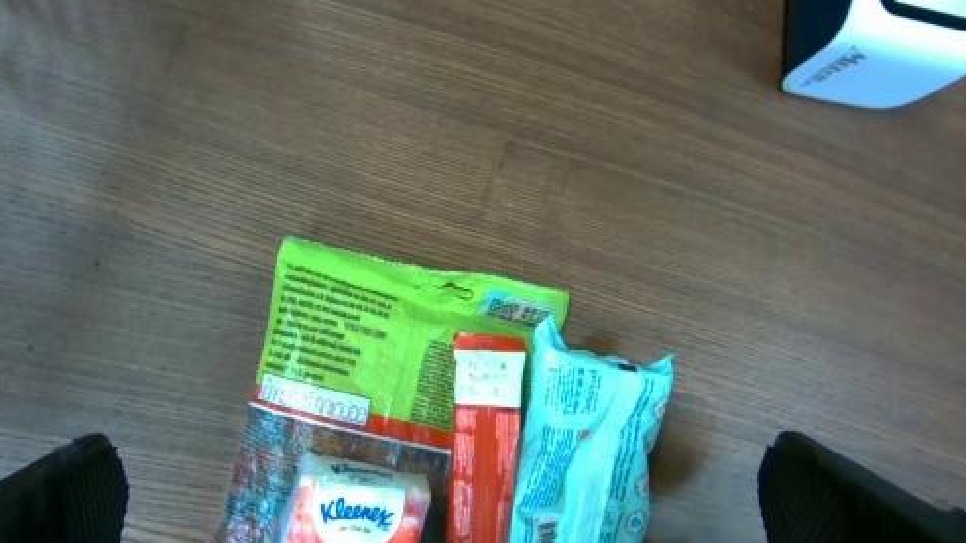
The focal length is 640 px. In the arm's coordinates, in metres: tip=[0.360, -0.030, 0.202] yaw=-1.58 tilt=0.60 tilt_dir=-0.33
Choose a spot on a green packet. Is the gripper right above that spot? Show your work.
Green packet: pixel (368, 311)
Where the gripper would land: (349, 366)
Gap right in the picture ≈ 0.008 m
Gap up in the picture ≈ 0.024 m
Picture right, in the arm's axes = (cos(yaw), sin(yaw)) = (cos(-1.58), sin(-1.58)) = (-0.009, -1.000)
Picture up, in the arm's axes = (-sin(yaw), cos(yaw)) = (1.000, -0.009)
Move = gap right × picture right + gap up × picture up = 0.008 × (-0.009, -1.000) + 0.024 × (1.000, -0.009) = (0.024, -0.008) m
Goal = tip + move = (0.360, -0.030) + (0.024, -0.008) = (0.384, -0.038) m
Length of the move = √(0.024² + (-0.008)²) = 0.025 m
Lined up (within 0.02 m)? 0.025 ≥ 0.02, so no
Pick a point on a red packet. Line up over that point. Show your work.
Red packet: pixel (490, 357)
Where the gripper would land: (349, 366)
Gap right in the picture ≈ 0.063 m
Gap up in the picture ≈ 0.005 m
Picture right, in the arm's axes = (cos(yaw), sin(yaw)) = (cos(-1.58), sin(-1.58)) = (-0.009, -1.000)
Picture up, in the arm's axes = (-sin(yaw), cos(yaw)) = (1.000, -0.009)
Move = gap right × picture right + gap up × picture up = 0.063 × (-0.009, -1.000) + 0.005 × (1.000, -0.009) = (0.004, -0.063) m
Goal = tip + move = (0.360, -0.030) + (0.004, -0.063) = (0.364, -0.093) m
Length of the move = √(0.004² + (-0.063)²) = 0.063 m
Lined up to begin with (within 0.02 m)? 0.063 ≥ 0.02, so no
